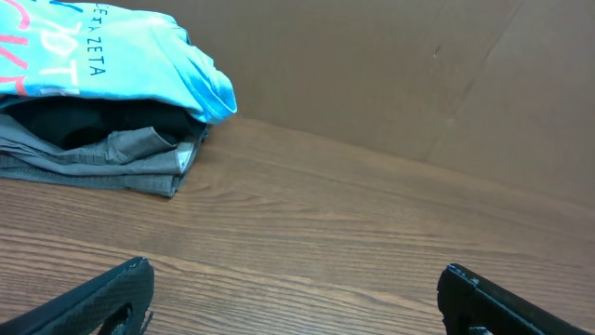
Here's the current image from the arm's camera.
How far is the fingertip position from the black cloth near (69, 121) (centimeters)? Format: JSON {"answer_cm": 32.7}
